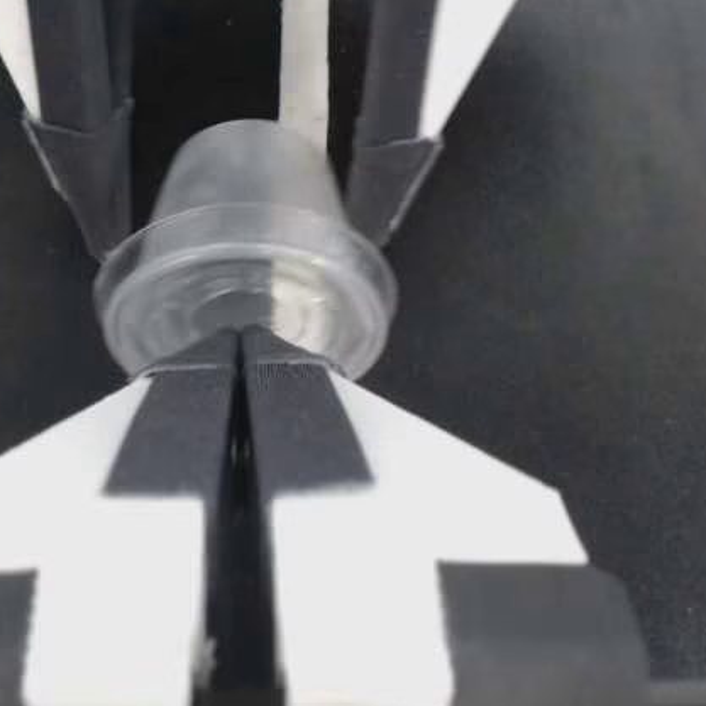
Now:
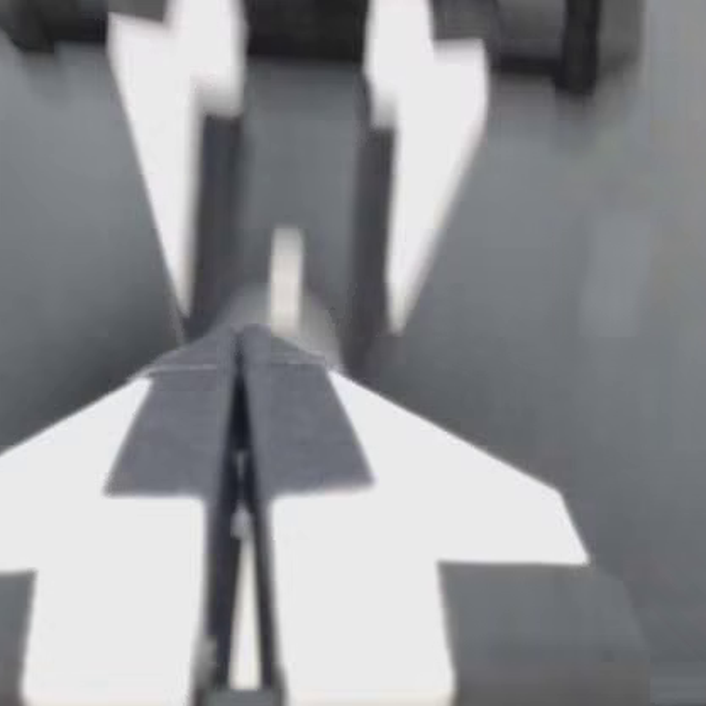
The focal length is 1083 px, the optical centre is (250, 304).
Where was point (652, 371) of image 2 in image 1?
out of view
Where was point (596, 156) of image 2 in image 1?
out of view
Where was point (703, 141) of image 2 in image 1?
out of view
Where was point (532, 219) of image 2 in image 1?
out of view
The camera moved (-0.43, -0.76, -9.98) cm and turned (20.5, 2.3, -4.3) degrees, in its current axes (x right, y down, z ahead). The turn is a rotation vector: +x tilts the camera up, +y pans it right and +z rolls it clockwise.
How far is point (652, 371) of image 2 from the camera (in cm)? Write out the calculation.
Same point in image 1: out of view, so can't triangulate
Estimated depth ≈ 32.8 cm
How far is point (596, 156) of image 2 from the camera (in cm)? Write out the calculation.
Same point in image 1: out of view, so can't triangulate
Estimated depth ≈ 37.3 cm
